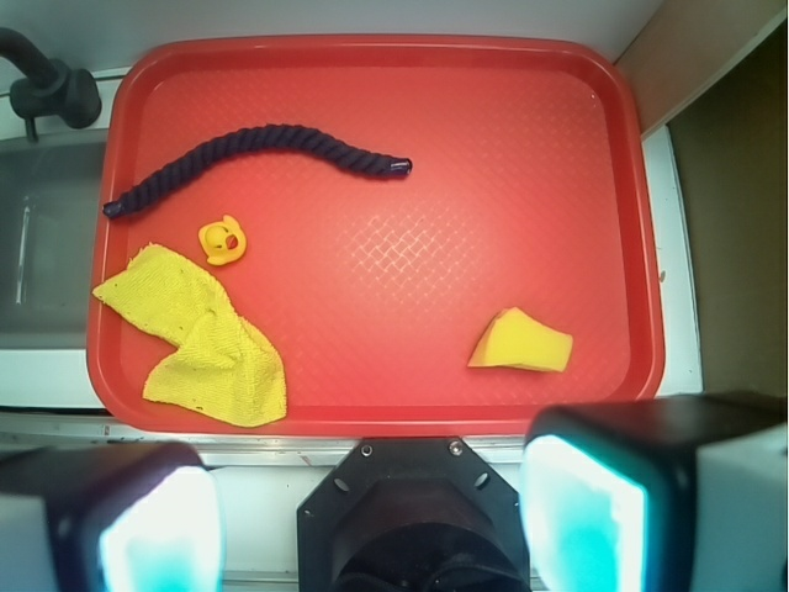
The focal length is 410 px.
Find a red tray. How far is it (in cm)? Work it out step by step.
Location: (493, 74)
Opposite edges: (98, 236), (652, 236)
Apparent size = 652 - 98 = 554 px
Actual size ≈ 42.5 cm
Depth = focal length × actual size / apparent size = 410 × 42.5 / 554 = 31.5 cm
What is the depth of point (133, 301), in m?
0.286
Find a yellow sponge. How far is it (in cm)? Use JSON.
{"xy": [520, 341], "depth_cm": 28.6}
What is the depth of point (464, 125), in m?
0.325
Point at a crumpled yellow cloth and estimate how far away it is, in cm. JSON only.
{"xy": [199, 339], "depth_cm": 27.1}
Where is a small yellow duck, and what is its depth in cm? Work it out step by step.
Location: (224, 241)
Opposite edges: (213, 222), (233, 261)
Apparent size = √((233 - 213)² + (261 - 222)²) = 44 px
Actual size ≈ 3.2 cm
Depth = focal length × actual size / apparent size = 410 × 3.2 / 44 = 29.8 cm
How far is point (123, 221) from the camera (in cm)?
30.2
